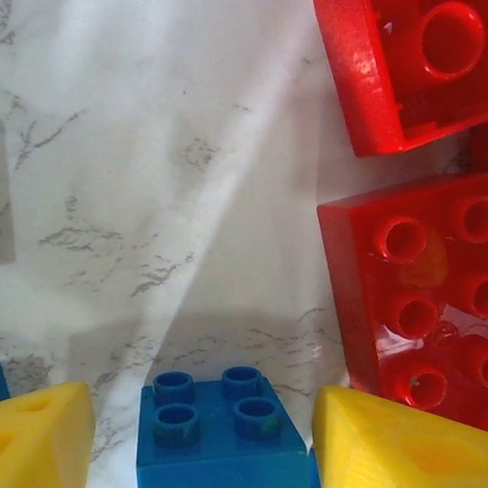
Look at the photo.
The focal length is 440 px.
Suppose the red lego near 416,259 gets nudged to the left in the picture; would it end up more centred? yes
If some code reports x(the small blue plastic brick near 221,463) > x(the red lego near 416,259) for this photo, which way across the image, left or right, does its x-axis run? left
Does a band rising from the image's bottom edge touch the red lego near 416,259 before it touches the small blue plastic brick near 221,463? no
